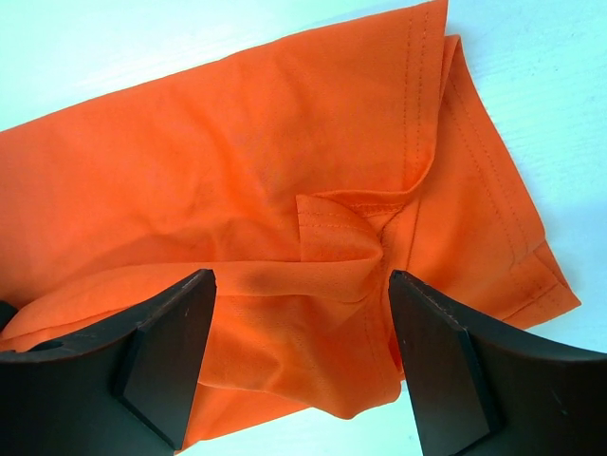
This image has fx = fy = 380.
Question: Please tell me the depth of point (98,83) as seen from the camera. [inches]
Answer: 8.8

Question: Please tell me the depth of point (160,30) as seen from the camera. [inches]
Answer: 8.3

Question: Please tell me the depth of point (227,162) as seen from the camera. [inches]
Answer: 7.8

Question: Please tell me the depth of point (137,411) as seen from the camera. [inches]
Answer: 3.3

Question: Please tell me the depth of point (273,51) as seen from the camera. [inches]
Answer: 7.1

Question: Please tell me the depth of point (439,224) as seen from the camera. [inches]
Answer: 7.3

